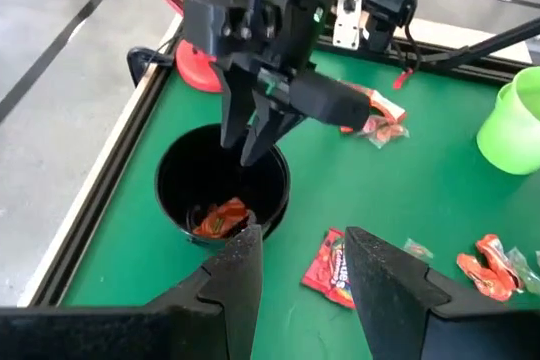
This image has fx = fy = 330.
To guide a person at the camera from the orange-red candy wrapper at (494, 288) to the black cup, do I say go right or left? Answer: left
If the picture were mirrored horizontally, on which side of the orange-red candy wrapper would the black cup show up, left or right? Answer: right
